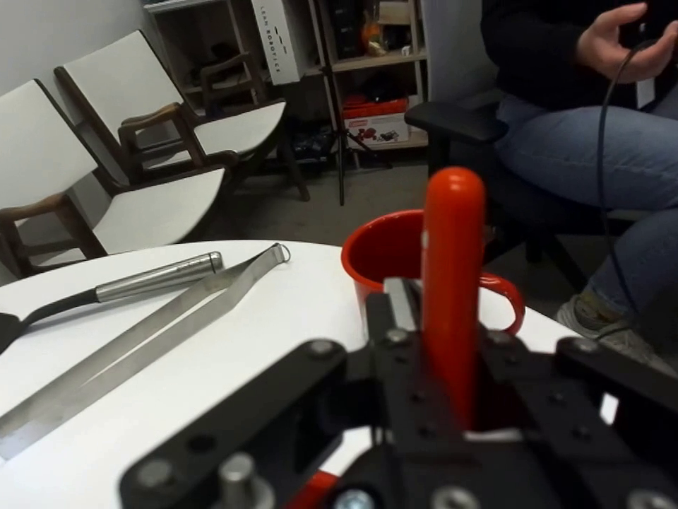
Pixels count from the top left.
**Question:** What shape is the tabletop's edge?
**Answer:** Curved, like a circle

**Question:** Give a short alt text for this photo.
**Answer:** A robot gripper above a white table with a red mug, tongs and another utensil, with chairs and a seated person behind.

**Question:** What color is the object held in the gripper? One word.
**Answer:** Red

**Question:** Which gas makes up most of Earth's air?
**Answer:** Nitrogen

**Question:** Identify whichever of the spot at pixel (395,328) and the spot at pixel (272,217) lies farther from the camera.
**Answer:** spot at pixel (272,217)

